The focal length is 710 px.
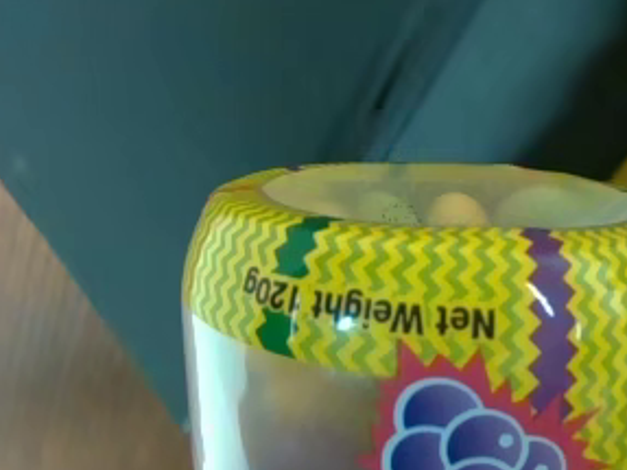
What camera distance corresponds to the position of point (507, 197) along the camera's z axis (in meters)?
0.08

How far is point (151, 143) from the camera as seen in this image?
293 millimetres

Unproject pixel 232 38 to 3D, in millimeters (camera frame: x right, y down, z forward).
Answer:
(-27, -70, 265)

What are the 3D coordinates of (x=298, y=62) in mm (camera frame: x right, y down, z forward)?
(-4, -61, 260)

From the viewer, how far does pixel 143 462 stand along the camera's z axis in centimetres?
36.6

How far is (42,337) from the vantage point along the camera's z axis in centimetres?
35.5

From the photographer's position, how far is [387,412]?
0.06 meters

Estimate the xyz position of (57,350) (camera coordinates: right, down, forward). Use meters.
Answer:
(-0.120, 0.056, 0.355)

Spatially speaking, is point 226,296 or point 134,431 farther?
point 134,431

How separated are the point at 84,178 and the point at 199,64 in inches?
2.96

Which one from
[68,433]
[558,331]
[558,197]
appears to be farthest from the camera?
[68,433]

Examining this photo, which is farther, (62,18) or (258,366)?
(62,18)

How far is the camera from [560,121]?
9.22 inches

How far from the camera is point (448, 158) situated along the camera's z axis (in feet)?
0.83

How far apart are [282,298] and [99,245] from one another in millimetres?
275

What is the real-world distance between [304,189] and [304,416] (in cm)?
2.6

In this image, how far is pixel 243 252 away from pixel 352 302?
0.01m

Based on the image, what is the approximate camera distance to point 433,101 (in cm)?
24.7

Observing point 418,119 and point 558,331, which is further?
point 418,119

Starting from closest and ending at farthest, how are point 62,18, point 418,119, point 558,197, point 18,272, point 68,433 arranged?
point 558,197 < point 418,119 < point 62,18 < point 18,272 < point 68,433

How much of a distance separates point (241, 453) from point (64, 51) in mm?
257

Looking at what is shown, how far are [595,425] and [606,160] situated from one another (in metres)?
0.20

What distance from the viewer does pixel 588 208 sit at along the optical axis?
7.1 centimetres
